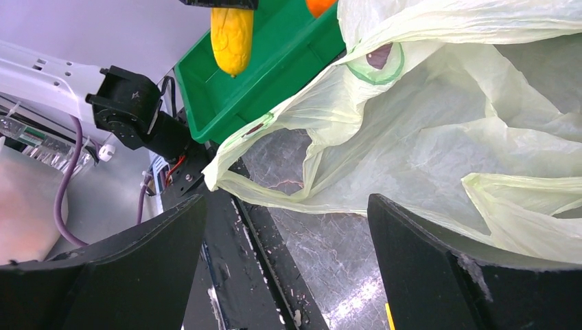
<question>Would a leftward sideways sweep of the gripper, in the camera's view, be the direction that could clip the oblong yellow plastic toy fruit at x=231, y=20?</question>
<answer>yes</answer>
<question>Suppose a hand presses on the camera-view left side of the oblong yellow plastic toy fruit at x=231, y=20 and shoves it sideways; will the oblong yellow plastic toy fruit at x=231, y=20 go toward the gripper or away from the gripper?</question>
<answer>toward the gripper</answer>
